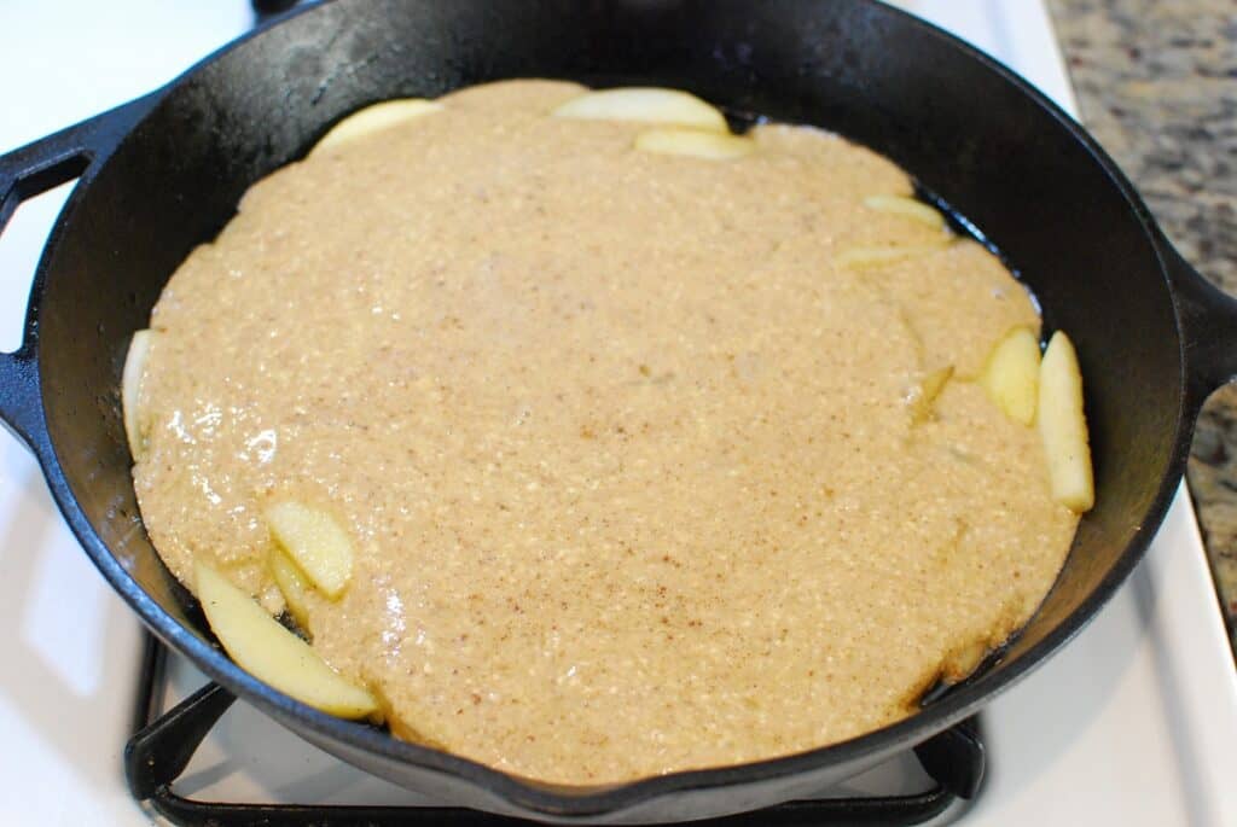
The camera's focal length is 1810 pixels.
What is the longest measurement of the black burner grate seen at x=205, y=705?
Answer: 21.5 centimeters
Would you mind estimating how wide the apple slice seen at x=276, y=651 is?
Answer: 1.5 centimeters
How far is the black burner grate seen at x=205, y=705 from me, looking through this camera?
Answer: 46.9 centimeters
